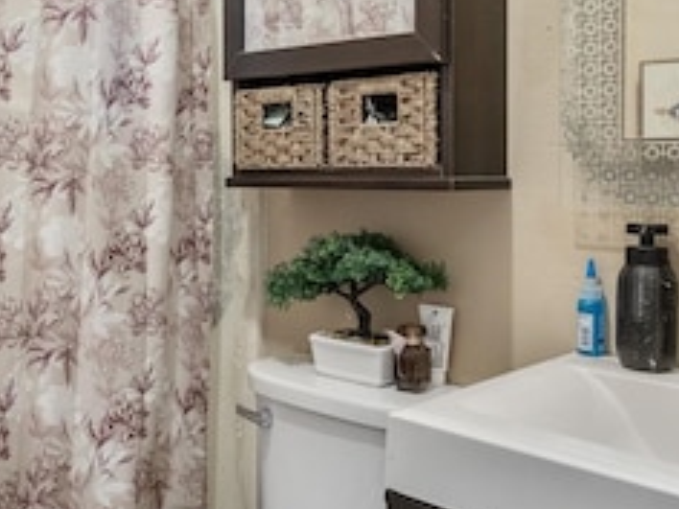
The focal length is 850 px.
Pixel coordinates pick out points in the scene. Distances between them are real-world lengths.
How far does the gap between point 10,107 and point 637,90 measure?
3.30 ft

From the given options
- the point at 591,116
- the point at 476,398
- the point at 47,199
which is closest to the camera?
the point at 476,398

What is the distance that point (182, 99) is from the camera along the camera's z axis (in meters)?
1.67

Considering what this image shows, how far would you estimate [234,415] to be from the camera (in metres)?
1.83

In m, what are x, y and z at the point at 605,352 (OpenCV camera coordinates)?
(0.37, 0.14, 1.19)

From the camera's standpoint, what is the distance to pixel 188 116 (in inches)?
66.0

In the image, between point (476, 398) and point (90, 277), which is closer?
point (476, 398)

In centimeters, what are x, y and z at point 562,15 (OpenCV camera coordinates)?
(33, -35, 124)

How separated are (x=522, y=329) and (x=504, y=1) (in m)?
0.50

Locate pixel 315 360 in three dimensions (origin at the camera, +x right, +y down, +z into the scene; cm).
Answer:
(-4, 18, 141)

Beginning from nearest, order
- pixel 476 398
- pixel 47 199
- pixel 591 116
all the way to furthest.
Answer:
1. pixel 476 398
2. pixel 591 116
3. pixel 47 199

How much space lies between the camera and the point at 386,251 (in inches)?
55.3

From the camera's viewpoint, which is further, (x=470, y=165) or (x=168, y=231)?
(x=168, y=231)

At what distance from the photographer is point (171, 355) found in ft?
5.53

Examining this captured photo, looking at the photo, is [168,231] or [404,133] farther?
[168,231]

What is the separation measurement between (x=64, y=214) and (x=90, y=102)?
0.68 ft

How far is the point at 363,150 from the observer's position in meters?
1.31

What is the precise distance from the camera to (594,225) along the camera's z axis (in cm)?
122

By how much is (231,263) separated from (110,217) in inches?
11.9

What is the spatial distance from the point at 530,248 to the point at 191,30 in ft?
2.67

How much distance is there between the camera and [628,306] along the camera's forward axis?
3.68 ft

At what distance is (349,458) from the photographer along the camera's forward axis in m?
1.26

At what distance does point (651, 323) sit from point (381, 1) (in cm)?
62
